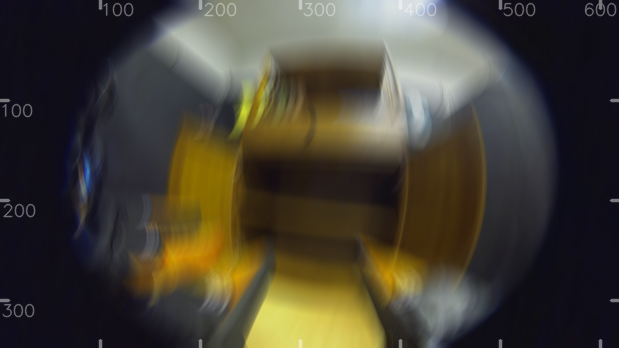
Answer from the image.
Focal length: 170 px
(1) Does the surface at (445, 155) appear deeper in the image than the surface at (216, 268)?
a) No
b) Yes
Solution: a
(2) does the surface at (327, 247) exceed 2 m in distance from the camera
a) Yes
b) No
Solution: b
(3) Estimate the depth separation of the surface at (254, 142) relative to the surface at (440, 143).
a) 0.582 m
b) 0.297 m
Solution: b
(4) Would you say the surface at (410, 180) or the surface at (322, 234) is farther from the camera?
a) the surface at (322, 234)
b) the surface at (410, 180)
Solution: a
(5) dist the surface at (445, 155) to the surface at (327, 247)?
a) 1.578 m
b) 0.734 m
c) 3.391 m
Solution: b
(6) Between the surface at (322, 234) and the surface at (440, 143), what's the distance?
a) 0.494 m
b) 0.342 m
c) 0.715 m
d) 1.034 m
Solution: c
